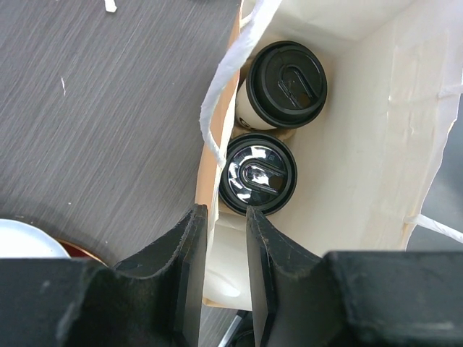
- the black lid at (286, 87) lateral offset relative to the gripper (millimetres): 58 right
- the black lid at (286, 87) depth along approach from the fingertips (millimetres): 162
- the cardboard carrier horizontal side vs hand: right
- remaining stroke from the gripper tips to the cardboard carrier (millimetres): 76
